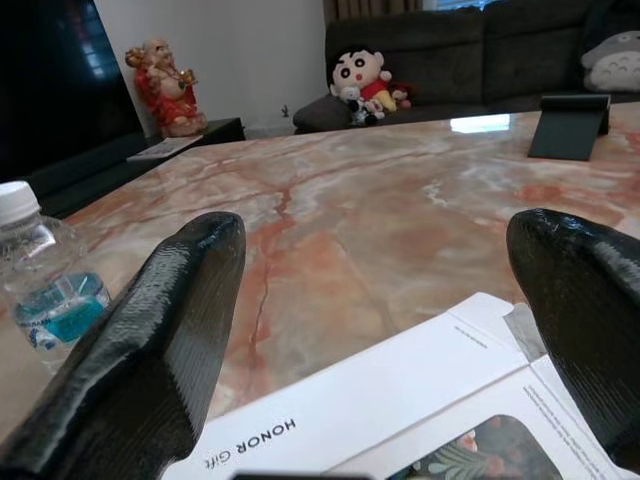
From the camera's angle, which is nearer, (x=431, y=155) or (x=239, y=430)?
(x=239, y=430)

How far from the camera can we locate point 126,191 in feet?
2.26

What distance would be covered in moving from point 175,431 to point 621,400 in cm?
7.4

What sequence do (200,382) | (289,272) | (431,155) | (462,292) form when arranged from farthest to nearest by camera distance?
1. (431,155)
2. (289,272)
3. (462,292)
4. (200,382)

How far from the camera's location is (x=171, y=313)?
0.06 m

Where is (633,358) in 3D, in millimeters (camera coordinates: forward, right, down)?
(63, 49, 19)

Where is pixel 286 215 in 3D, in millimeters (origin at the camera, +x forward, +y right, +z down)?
(470, -35, -24)

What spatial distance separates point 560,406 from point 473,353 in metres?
0.04

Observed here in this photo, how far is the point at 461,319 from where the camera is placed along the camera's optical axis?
22.8cm

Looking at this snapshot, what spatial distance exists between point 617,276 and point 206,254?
0.227 feet

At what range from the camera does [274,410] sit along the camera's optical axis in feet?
0.64

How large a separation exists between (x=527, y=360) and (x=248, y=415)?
5.33 inches

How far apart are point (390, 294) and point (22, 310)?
236 millimetres

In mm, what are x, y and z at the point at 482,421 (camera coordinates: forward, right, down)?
(169, 70, 78)

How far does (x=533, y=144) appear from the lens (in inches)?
19.80

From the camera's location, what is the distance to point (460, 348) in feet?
0.68

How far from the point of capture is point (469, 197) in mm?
429

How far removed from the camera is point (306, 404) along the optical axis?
195 mm

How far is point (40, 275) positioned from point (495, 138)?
574 millimetres

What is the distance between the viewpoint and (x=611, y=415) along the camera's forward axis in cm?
7.0

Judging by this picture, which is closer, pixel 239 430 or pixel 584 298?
pixel 584 298

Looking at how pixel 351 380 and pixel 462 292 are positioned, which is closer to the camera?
pixel 351 380

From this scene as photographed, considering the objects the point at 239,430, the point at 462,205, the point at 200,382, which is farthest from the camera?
the point at 462,205
